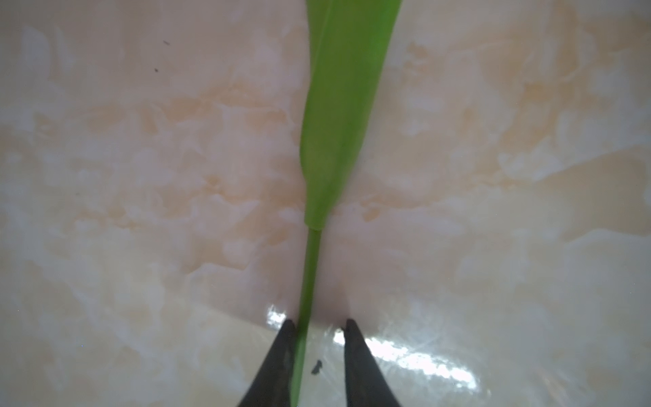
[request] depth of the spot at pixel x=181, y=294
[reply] The spot at pixel x=181, y=294 sits about 10.1 cm away.
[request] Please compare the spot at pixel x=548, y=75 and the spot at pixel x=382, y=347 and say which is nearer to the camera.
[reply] The spot at pixel x=548, y=75 is closer to the camera.
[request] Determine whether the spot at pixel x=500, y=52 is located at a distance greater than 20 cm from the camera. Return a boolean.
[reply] False
